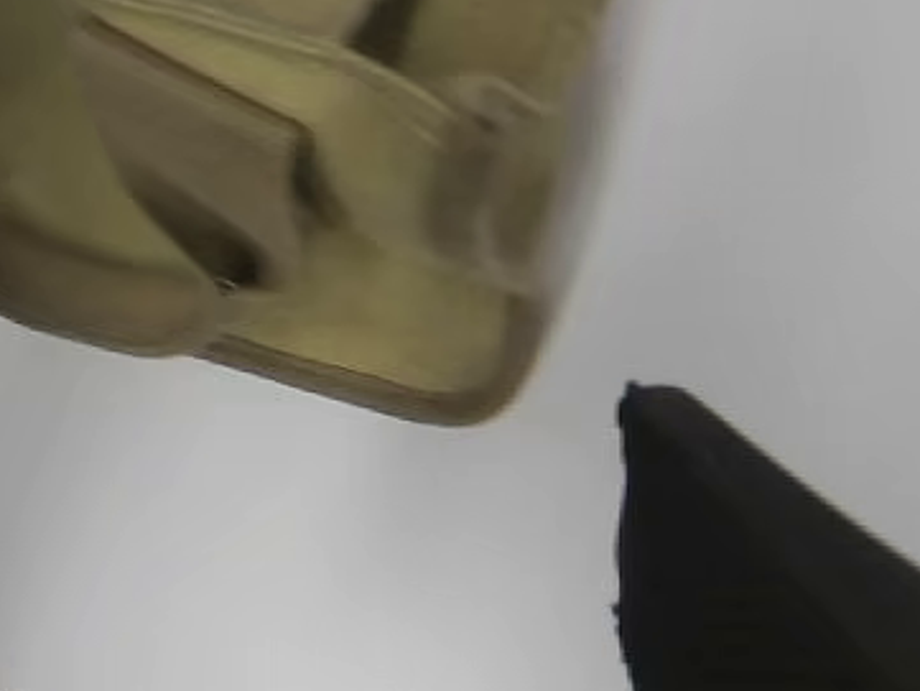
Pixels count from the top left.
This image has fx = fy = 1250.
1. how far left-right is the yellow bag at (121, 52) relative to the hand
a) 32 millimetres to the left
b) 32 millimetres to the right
a
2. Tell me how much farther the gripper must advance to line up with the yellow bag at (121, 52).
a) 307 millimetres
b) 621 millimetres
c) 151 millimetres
c
